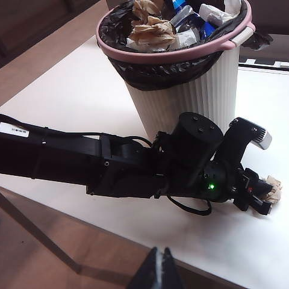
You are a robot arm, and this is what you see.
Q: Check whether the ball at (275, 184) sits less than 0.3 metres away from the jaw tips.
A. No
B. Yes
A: A
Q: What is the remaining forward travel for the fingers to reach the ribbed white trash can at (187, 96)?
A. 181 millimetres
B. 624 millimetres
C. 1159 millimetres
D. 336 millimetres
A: D
